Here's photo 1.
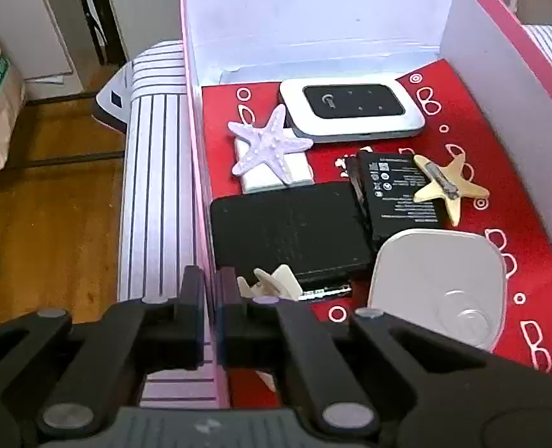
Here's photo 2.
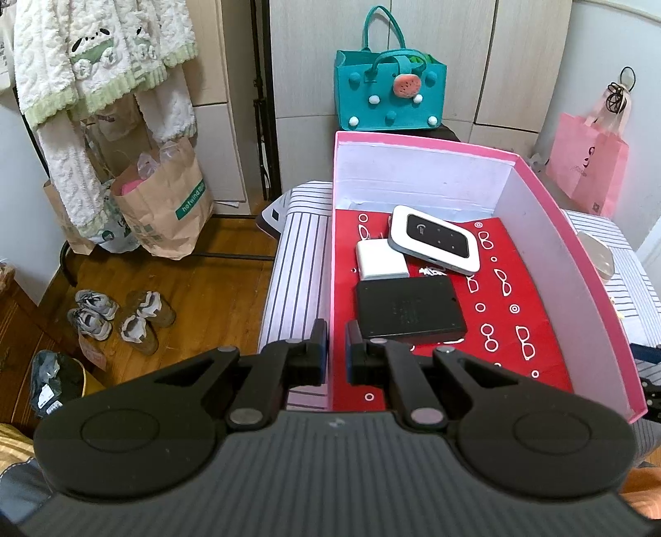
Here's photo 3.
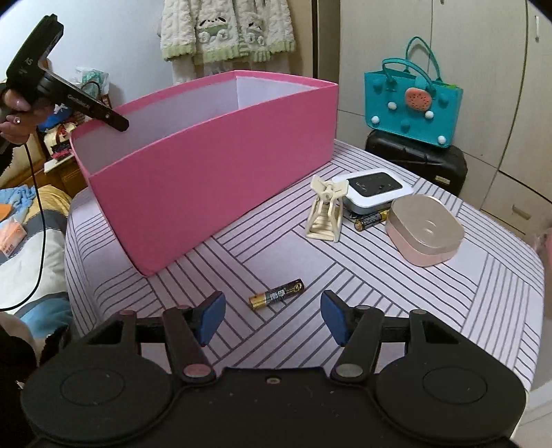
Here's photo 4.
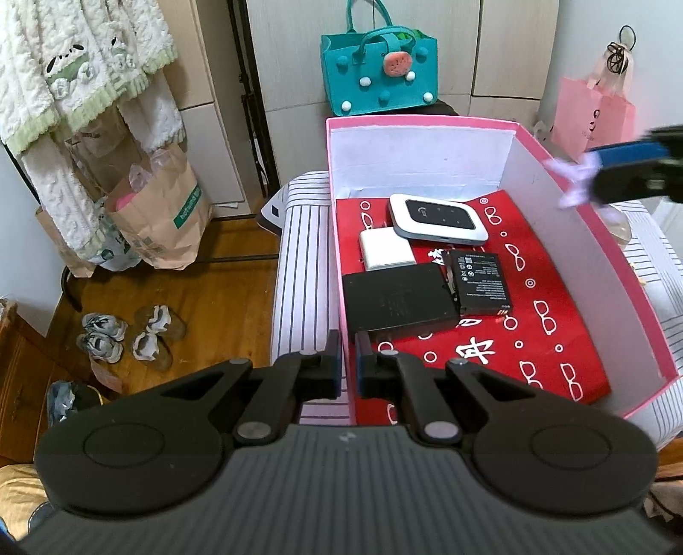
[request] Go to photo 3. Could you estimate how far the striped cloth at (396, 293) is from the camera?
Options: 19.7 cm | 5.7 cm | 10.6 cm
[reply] 19.7 cm
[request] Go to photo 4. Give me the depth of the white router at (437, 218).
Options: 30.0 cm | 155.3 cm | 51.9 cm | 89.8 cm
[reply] 30.0 cm
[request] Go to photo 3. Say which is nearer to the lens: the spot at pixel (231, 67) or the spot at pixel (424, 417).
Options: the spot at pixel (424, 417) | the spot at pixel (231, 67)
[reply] the spot at pixel (424, 417)
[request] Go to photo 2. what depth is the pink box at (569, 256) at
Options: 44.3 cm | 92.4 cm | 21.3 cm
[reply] 21.3 cm
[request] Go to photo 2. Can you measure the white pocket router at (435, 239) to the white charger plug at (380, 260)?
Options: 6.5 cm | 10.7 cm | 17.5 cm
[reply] 6.5 cm
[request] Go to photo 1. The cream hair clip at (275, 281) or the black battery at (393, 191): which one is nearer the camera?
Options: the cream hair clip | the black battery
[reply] the cream hair clip
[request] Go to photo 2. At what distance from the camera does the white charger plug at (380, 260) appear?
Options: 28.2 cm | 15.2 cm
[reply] 28.2 cm
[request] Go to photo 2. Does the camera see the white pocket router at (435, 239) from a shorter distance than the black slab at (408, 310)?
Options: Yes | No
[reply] No
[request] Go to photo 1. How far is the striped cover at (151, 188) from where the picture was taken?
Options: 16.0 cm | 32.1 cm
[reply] 32.1 cm
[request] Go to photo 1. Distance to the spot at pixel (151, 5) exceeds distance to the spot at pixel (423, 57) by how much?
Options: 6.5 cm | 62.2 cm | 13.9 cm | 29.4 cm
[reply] 62.2 cm
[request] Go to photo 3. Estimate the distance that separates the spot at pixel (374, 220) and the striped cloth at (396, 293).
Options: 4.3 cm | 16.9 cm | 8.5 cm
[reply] 8.5 cm
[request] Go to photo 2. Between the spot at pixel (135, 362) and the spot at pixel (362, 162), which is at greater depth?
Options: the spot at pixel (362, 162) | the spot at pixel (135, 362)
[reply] the spot at pixel (135, 362)
